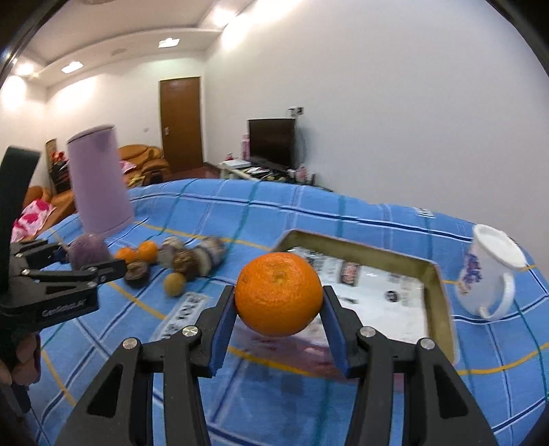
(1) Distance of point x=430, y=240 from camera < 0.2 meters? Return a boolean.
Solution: false
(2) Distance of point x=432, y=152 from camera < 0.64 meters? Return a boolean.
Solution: false
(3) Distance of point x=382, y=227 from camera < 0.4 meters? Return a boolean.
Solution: true
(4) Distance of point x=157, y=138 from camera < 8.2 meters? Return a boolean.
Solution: true
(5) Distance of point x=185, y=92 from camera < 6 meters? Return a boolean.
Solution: true
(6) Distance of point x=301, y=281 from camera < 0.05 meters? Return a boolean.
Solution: false
